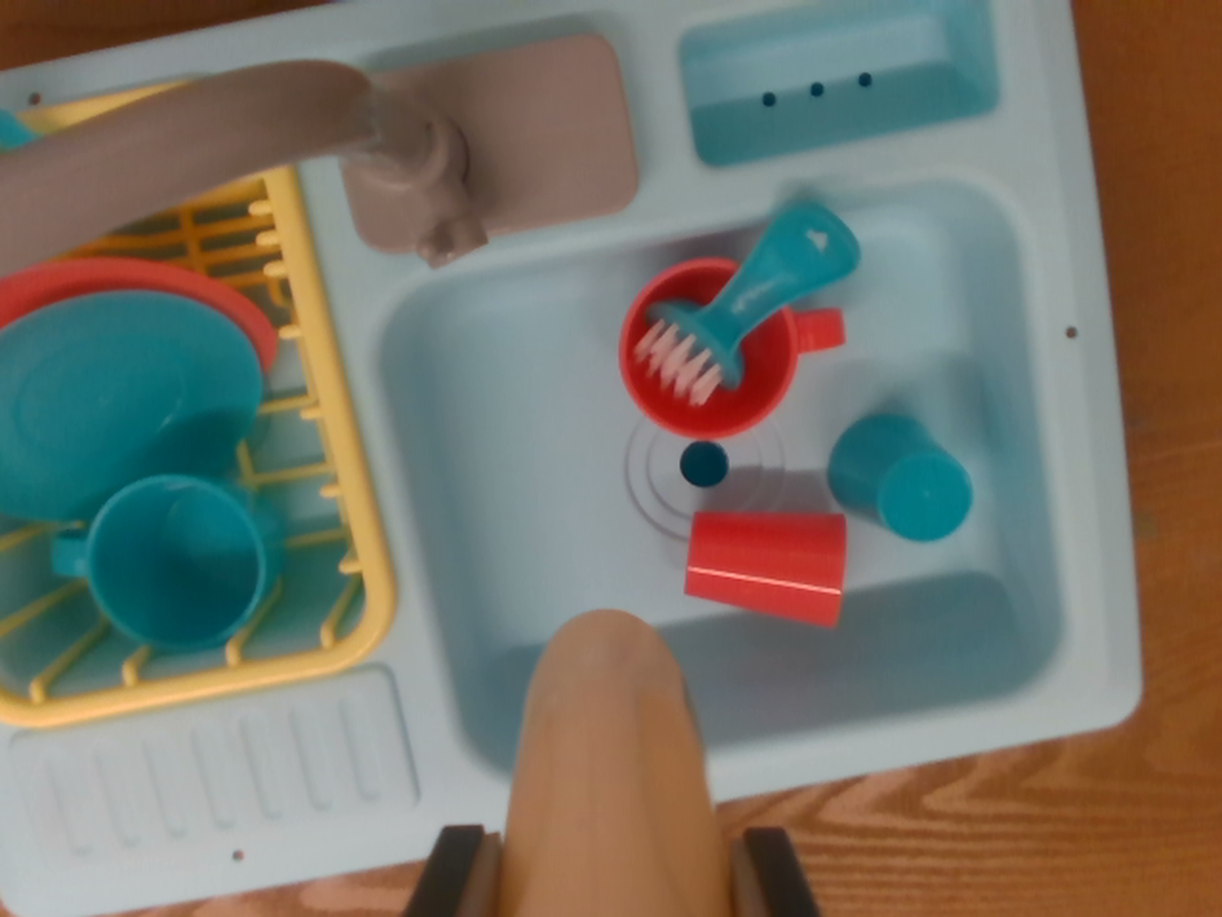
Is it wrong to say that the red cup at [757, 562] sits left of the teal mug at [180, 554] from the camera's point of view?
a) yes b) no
a)
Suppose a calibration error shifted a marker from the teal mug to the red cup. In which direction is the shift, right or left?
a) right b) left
a)
